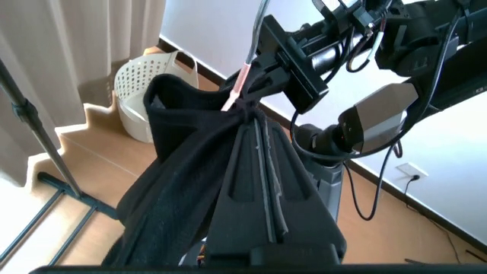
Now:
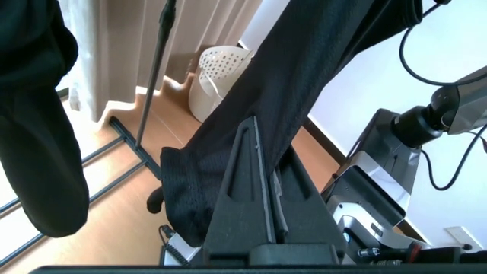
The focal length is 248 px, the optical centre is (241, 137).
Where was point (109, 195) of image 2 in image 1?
[67, 256]
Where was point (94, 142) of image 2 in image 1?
[29, 207]
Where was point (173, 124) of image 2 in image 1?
[113, 154]
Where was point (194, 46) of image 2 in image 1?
[104, 69]
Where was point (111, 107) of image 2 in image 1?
[35, 162]
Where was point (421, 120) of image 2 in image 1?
[334, 145]
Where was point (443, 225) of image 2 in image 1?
[394, 165]
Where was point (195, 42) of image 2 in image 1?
[103, 65]
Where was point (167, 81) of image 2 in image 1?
[91, 108]
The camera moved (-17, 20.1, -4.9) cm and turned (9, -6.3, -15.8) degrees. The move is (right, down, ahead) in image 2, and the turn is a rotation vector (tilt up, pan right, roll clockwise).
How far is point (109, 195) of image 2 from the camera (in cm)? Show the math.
Same point in image 1: (67, 256)
Lens distortion: small
Corrected for the turn = (67, 256) rotated by (-9, 6.3, 15.8) degrees = (64, 246)
Parallax in y = 246 - 195 = 51 px
Pixels from centre = 246 - 137 = 109 px
Depth = (focal length × move down - pixels from centre × move ahead) / parallax = (248 × 20.1 - 109 × (-4.9)) / 51 = (4984.8 - (-534.1)) / 51 = 5518.9 / 51 = 108.2 cm
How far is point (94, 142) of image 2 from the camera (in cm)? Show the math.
Same point in image 1: (29, 207)
Lens distortion: small
Corrected for the turn = (29, 207) rotated by (-9, 6.3, 15.8) degrees = (50, 187)
Parallax in y = 187 - 142 = 45 px
Pixels from centre = 187 - 137 = 50 px
Depth = (focal length × move down - pixels from centre × move ahead) / parallax = (248 × 20.1 - 50 × (-4.9)) / 45 = (4984.8 - (-245)) / 45 = 5229.8 / 45 = 116.2 cm
